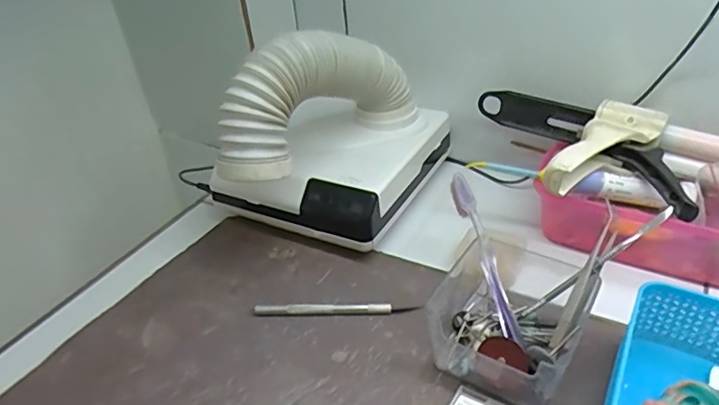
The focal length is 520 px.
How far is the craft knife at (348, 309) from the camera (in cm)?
43.6
